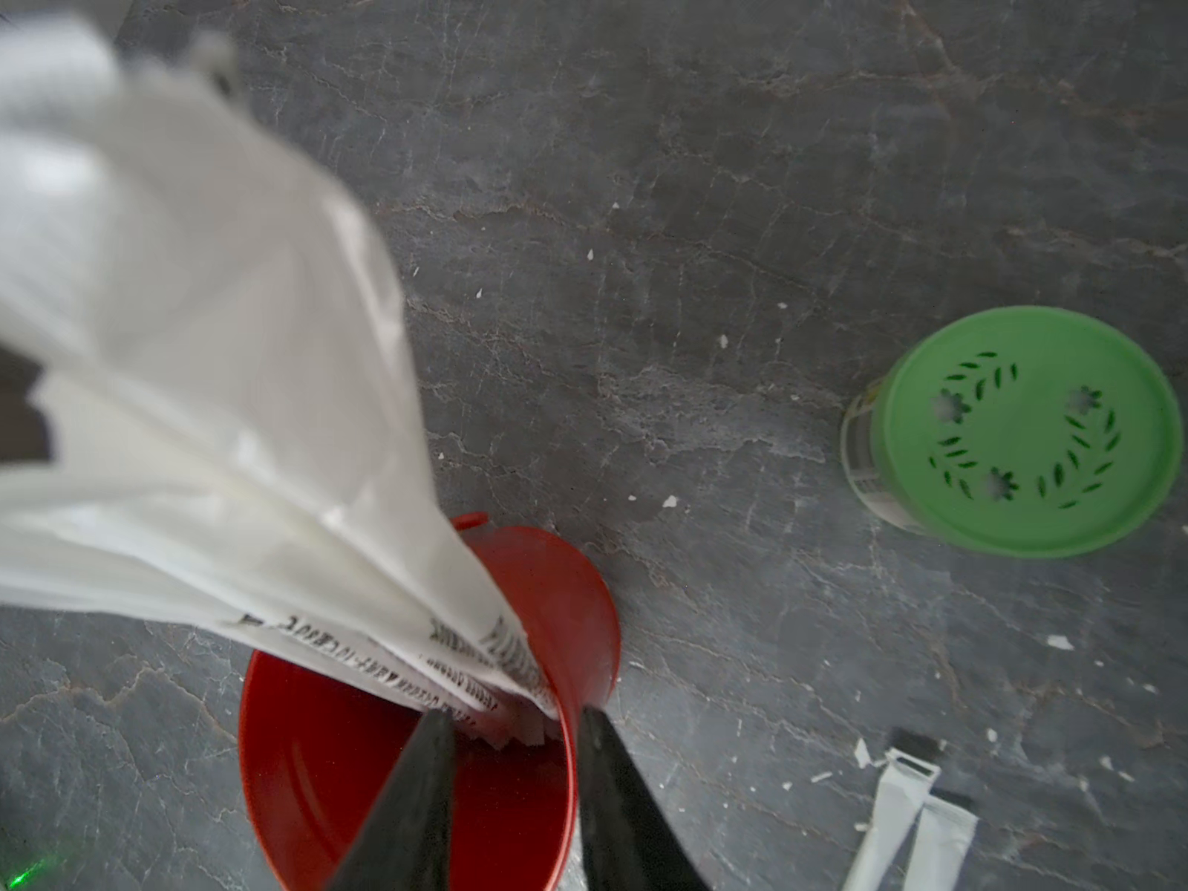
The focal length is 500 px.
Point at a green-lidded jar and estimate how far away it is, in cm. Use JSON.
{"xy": [1014, 443], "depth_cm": 14.3}
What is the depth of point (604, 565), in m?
0.222
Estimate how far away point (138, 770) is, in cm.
28.9
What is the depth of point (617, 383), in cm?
22.7
